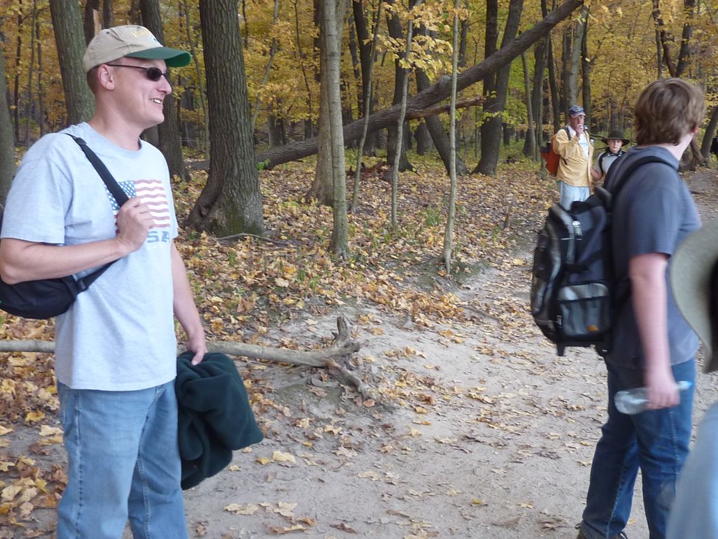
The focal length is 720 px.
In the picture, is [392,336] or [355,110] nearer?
[392,336]

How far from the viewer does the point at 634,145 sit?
300 centimetres

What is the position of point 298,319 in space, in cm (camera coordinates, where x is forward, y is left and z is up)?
(720, 58, -49)

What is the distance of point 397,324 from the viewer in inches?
310

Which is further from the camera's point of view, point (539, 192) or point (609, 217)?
point (539, 192)

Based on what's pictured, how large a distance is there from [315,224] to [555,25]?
6.36m

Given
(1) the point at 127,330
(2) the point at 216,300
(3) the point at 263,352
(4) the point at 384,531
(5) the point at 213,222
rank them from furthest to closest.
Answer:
1. (5) the point at 213,222
2. (2) the point at 216,300
3. (3) the point at 263,352
4. (4) the point at 384,531
5. (1) the point at 127,330

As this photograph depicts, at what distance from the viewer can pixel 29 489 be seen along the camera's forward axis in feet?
13.8

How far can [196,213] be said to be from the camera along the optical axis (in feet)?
31.6

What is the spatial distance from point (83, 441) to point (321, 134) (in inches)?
357

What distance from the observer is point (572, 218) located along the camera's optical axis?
9.41ft

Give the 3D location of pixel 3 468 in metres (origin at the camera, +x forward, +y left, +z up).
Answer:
(4.44, 2.04, -1.14)

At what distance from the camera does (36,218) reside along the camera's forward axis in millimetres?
2341

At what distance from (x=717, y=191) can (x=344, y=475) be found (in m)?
16.4

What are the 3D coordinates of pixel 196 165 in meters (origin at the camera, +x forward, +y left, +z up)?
(16.75, 3.66, 2.37)

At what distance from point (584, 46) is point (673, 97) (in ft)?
68.1

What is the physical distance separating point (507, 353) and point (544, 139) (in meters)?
28.0

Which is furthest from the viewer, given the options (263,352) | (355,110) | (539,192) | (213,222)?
(355,110)

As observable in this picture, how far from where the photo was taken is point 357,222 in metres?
11.8

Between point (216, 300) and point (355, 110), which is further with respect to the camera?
point (355, 110)

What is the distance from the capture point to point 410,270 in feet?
32.5

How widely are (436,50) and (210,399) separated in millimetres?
9215

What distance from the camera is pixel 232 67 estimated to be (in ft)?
31.1
